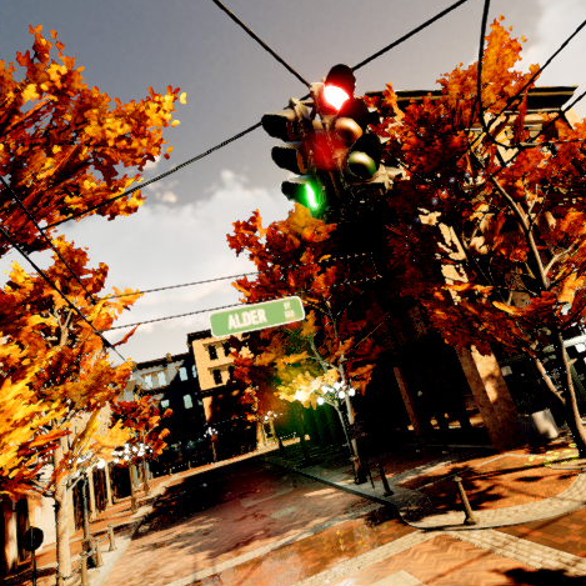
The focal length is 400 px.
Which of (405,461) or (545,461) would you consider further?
(405,461)

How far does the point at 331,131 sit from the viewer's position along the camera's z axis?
2676 millimetres

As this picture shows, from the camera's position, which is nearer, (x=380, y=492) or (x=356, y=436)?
(x=380, y=492)

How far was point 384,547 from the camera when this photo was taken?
838 centimetres

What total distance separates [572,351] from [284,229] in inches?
487

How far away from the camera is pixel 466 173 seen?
9.93m

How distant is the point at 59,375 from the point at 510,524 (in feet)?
42.1

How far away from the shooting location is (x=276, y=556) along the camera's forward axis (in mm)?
9787

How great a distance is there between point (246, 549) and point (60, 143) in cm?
1080

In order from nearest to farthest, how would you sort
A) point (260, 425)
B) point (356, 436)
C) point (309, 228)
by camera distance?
point (356, 436)
point (309, 228)
point (260, 425)

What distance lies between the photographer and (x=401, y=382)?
18334 millimetres

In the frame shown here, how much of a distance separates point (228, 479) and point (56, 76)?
86.9 feet

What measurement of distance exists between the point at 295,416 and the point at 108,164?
57.9 feet

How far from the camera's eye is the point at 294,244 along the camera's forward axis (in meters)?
17.0

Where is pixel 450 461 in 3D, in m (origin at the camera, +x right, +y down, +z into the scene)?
(5.22, 5.52, 13.40)

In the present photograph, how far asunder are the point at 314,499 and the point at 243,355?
1346 inches

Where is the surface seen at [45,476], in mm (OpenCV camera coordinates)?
(-13242, 9767, 22374)

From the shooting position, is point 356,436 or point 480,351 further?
point 356,436

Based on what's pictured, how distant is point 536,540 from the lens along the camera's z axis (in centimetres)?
678

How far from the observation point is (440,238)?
36.3 feet

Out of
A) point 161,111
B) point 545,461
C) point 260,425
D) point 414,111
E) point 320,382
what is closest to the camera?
point 161,111

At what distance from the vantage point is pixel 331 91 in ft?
9.11

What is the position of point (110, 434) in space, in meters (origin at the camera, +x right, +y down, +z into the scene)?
(-5.72, 4.39, 12.99)
